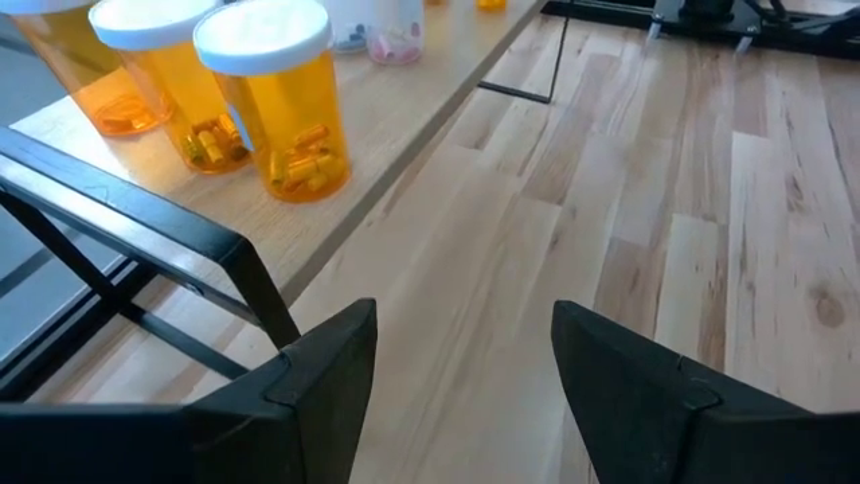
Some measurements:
tcp to the white cap at x=261, y=35 along the approach axis, how far
=> 5.5 cm
what in-plane offset gets the end effector aligned with the white cap at x=261, y=35 in the wrist cam view
=> 6.5 cm to the left, 7.1 cm up
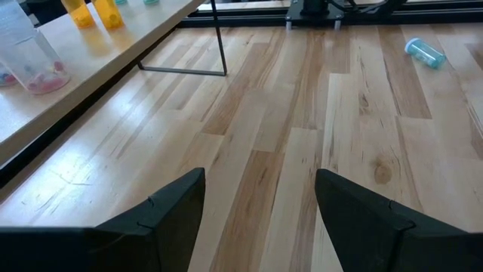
tcp to the pale blue-green bottle at x=418, y=48 along the approach axis, how far
=> 33.9 cm
what in-plane offset gets the end effector aligned with the pale blue-green bottle at x=418, y=48 in the wrist cam view
=> 28.4 cm to the right, 5.8 cm up
